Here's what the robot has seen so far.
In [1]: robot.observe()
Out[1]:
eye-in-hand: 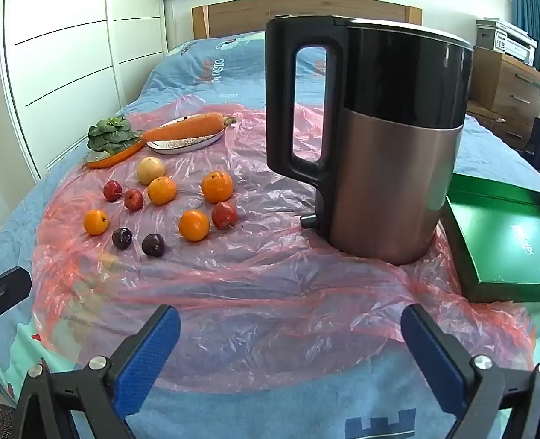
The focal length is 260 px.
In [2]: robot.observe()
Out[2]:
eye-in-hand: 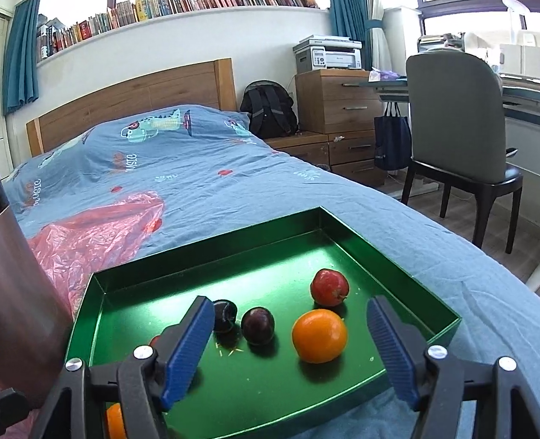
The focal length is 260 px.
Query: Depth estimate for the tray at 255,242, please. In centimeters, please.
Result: 31
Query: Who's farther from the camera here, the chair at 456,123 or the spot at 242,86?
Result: spot at 242,86
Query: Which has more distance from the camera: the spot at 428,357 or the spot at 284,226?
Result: spot at 284,226
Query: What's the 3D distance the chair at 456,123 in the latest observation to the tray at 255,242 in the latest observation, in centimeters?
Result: 83
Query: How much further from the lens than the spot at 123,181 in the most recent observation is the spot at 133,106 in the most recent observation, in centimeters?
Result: 64
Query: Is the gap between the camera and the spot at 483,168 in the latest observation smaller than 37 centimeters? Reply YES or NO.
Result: NO
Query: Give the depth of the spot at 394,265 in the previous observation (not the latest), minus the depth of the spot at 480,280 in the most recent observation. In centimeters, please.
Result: 7
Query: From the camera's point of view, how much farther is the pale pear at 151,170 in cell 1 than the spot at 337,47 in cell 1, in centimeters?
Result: 25
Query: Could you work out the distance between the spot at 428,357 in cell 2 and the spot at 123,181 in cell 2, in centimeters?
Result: 94
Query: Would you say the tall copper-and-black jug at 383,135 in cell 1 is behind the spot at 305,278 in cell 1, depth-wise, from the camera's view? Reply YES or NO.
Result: NO
